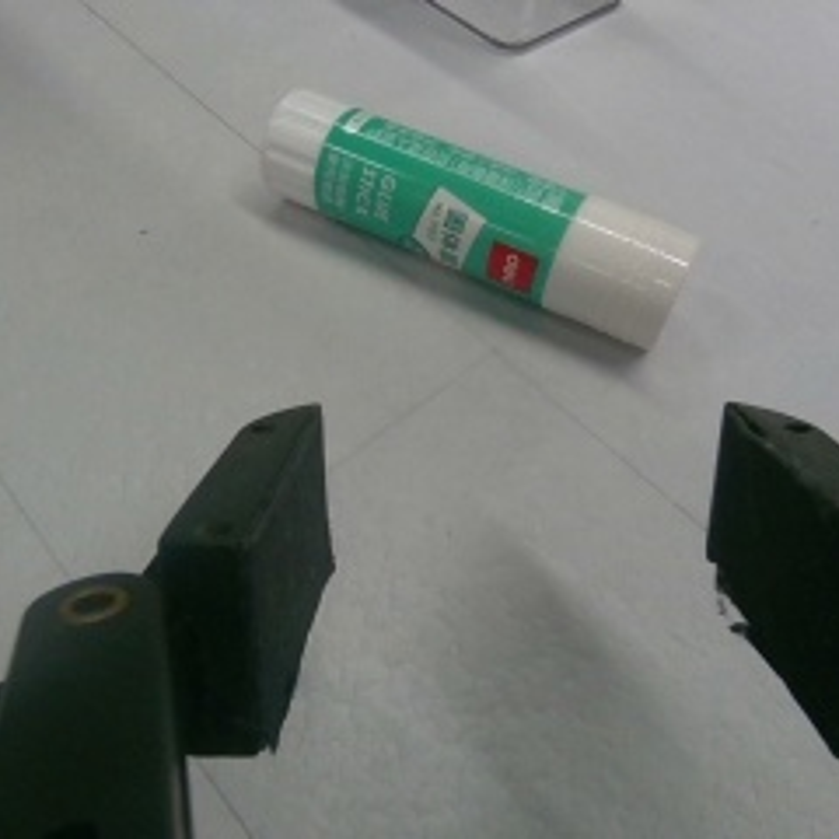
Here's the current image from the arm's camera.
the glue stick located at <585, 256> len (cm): 9.4
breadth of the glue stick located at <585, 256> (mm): 22
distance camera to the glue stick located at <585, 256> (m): 0.153
